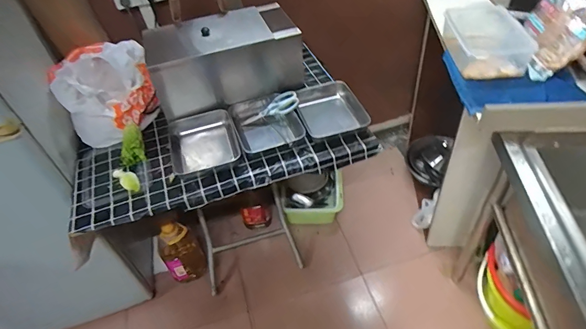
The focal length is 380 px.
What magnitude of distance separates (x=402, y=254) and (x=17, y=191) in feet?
4.814

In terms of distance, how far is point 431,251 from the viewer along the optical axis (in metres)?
1.650

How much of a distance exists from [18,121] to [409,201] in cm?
155.3

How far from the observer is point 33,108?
1.159 m

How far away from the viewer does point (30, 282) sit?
135.4 cm

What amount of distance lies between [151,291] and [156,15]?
1.110 meters

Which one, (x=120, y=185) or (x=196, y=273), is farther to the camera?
(x=196, y=273)

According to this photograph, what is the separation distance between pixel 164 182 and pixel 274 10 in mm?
708

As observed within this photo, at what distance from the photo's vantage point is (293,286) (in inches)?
64.14

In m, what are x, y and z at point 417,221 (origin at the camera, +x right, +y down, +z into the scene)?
(0.542, 0.247, 1.632)

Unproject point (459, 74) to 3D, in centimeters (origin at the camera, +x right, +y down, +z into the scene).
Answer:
(49.2, -26.5, 110.5)

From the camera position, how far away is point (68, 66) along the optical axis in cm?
125.1

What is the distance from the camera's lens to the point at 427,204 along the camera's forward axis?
162.7 cm

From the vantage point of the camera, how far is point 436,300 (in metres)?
1.578

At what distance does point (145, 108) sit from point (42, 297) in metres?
0.848

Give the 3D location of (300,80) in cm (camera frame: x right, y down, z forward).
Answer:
(2.5, -29.7, 133.4)

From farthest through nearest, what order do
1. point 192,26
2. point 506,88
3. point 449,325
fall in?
point 449,325 > point 192,26 > point 506,88

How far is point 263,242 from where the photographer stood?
166.6cm

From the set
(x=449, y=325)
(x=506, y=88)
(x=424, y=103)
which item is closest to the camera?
(x=506, y=88)

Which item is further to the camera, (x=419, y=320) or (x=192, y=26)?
(x=419, y=320)

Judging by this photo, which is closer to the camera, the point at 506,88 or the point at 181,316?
the point at 506,88

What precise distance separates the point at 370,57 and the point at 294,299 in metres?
1.124

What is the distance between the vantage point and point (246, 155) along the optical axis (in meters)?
1.106
